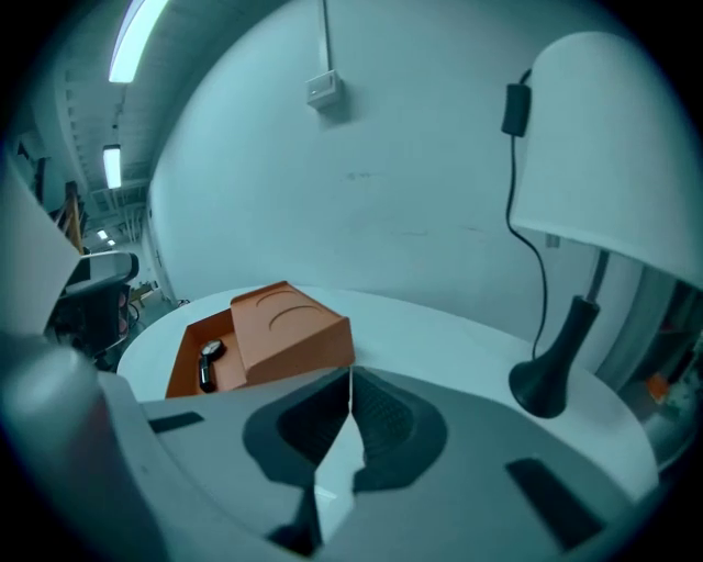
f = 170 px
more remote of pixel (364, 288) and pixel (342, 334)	pixel (364, 288)
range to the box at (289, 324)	231 mm
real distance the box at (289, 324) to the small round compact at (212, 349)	178 mm
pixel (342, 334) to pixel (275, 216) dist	495 mm
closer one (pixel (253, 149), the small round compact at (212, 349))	the small round compact at (212, 349)
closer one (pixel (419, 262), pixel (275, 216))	pixel (419, 262)
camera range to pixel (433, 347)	251 mm
